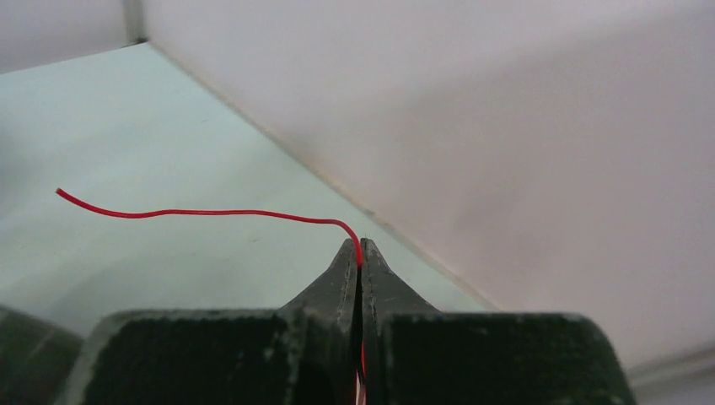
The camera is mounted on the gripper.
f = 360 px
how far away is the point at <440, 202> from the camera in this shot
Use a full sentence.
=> The z-distance from the camera to the point at <440, 202> is 62.5 cm.
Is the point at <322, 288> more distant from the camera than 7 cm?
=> yep
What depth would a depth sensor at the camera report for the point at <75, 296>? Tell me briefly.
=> The point at <75, 296> sits 44.9 cm from the camera.
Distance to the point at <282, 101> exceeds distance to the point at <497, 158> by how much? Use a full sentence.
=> The difference in camera distance, the point at <282, 101> minus the point at <497, 158>, is 16.9 cm.
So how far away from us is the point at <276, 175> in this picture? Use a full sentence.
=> Seen from the camera, the point at <276, 175> lies at a depth of 68.9 cm.
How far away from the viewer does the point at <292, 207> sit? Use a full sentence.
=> The picture puts the point at <292, 207> at a depth of 65.4 cm.
